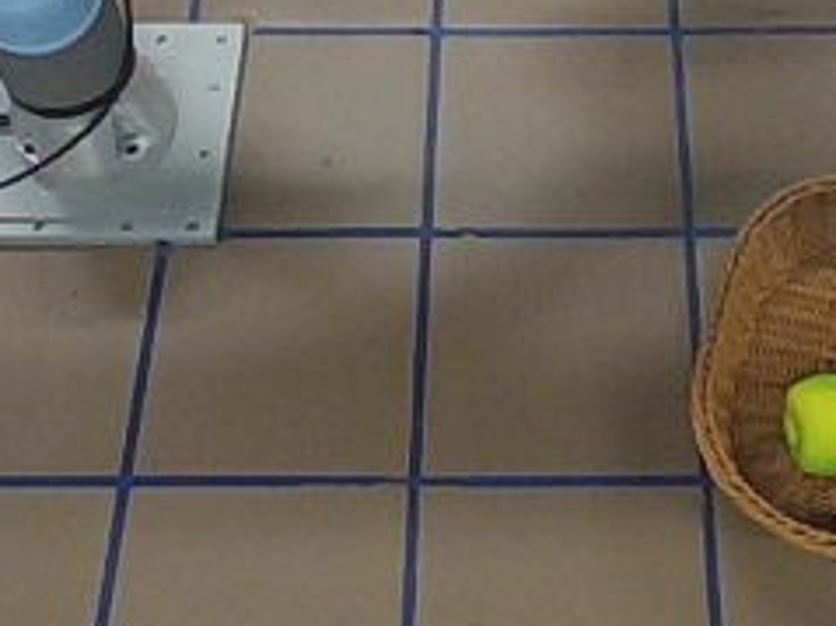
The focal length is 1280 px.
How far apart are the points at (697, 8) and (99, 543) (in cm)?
76.2
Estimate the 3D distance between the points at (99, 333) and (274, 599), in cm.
29.8
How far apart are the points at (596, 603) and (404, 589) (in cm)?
15.3
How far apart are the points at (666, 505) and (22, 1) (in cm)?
65.5
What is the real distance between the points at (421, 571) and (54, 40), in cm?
52.3
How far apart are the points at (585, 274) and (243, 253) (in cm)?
31.5
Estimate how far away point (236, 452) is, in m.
1.078
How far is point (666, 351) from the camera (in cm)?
111.5
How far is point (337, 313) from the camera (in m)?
1.141
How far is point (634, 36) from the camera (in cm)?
129.1
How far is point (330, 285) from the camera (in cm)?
115.6
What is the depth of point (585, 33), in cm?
130.0
